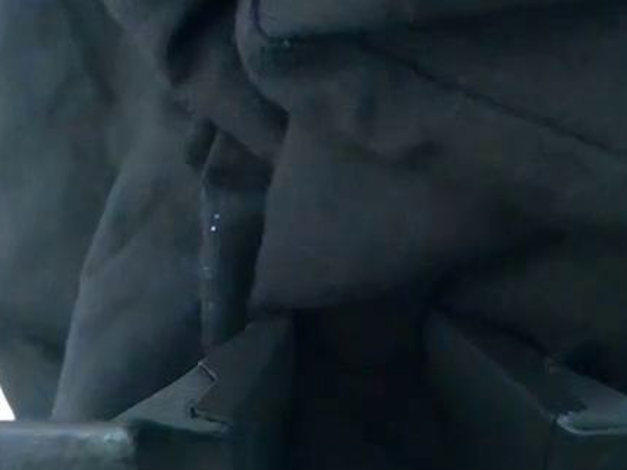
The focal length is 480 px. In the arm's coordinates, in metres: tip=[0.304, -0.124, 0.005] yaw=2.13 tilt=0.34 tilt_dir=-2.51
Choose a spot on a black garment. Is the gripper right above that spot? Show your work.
Black garment: at (349, 153)
Where the gripper would land: (362, 327)
Gap right in the image ≈ -0.004 m
Gap up in the image ≈ 0.035 m
Image right, in the arm's axes = (cos(yaw), sin(yaw)) = (cos(2.13), sin(2.13)) = (-0.531, 0.848)
Image up, in the arm's axes = (-sin(yaw), cos(yaw)) = (-0.848, -0.531)
Move = gap right × image right + gap up × image up = -0.004 × (-0.531, 0.848) + 0.035 × (-0.848, -0.531) = (-0.028, -0.022) m
New position = tip + move = (0.304, -0.124) + (-0.028, -0.022) = (0.276, -0.146) m
Length of the move = √((-0.028)² + (-0.022)²) = 0.036 m
Lined up (within 0.02 m)? 0.036 ≥ 0.02, so no
